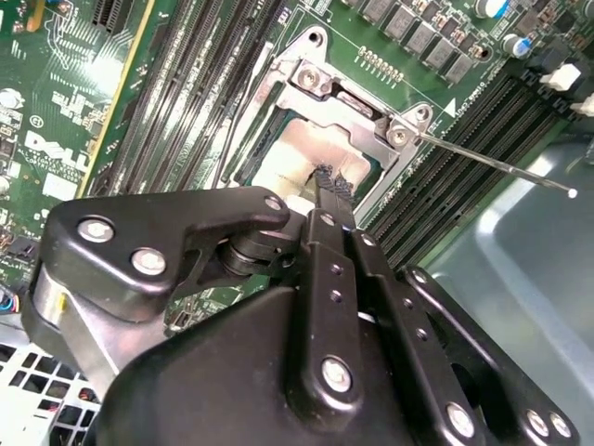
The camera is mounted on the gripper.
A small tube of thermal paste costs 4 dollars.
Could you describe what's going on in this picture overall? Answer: A black robotic gripper with silver screws is reaching over a green computer circuit board. Its tip is at a metal-framed processor socket, with rows of long dark slots on either side. A smooth grey surface is visible on the right, and a white grid-like panel can be seen at the lower left.
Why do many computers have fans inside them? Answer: Fans move air through the computer to carry heat away from its parts.
Compare the depth of the spot at pixel (241, 192) and the cpu near (302, 153). Which is farther? Answer in a sentence. Answer: Of the spot at pixel (241, 192) and the cpu near (302, 153), the more distant from the viewpoint is the cpu near (302, 153).
Estimate how far from the lens the spot at pixel (122, 286) is. A rough figure will do. Answer in a sentence. Answer: From the viewpoint of this photo, the spot at pixel (122, 286) is 64 mm away.
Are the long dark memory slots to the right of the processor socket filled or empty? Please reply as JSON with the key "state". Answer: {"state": "empty"}
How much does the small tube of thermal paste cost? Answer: The small tube of thermal paste costs 4 dollars.
I'm trying to tell which is farther from the camera, the spot at pixel (213, 352) or the spot at pixel (486, 146). Answer in a sentence. Answer: Depth comparison of the spot at pixel (213, 352) and the spot at pixel (486, 146): the farther is the spot at pixel (486, 146).
